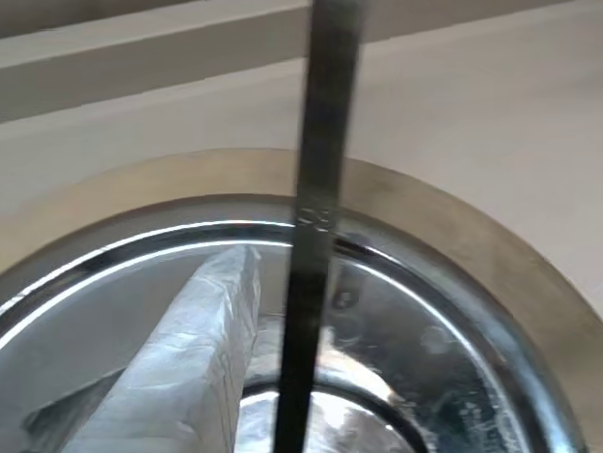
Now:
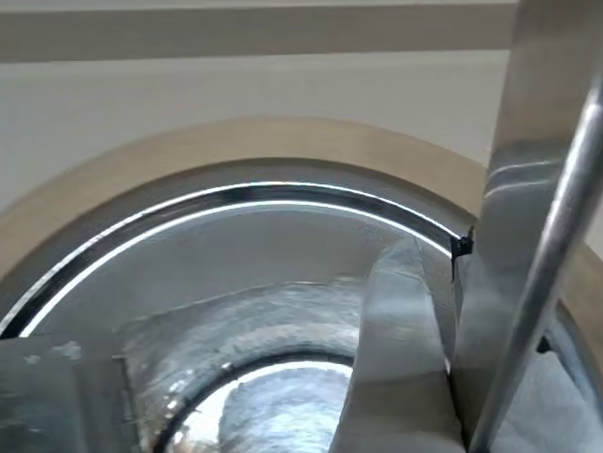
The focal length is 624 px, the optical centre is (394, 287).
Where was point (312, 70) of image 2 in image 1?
[201, 103]
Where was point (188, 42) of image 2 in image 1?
[63, 99]
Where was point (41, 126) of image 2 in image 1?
out of view
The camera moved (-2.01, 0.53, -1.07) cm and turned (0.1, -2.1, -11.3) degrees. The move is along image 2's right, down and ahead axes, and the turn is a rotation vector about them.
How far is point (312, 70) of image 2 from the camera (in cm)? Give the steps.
In image 1: (201, 103)
Lens distortion: small
Without the rotation = (201, 103) rotated by (-0.1, 2.1, 11.3) degrees = (265, 74)
Disparity in x = 265 - 312 = -47 px
Pixels from centre = 265 - 394 = -129 px
Depth = (focal length × move right - pixels from centre × move ahead) / disparity = (624 × (-2.01) - (-129) × (-1.07)) / (-47) = (-1254.24 - 138.03) / (-47) = -1392.27 / (-47) = 29.6 cm
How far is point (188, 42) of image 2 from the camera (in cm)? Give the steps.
In image 1: (63, 99)
Lens distortion: small
Without the rotation = (63, 99) rotated by (-0.1, 2.1, 11.3) degrees = (134, 46)
Disparity in x = 134 - 188 = -54 px
Pixels from centre = 134 - 394 = -260 px
Depth = (focal length × move right - pixels from centre × move ahead) / disparity = (624 × (-2.01) - (-260) × (-1.07)) / (-54) = (-1254.24 - 278.2) / (-54) = -1532.44 / (-54) = 28.4 cm
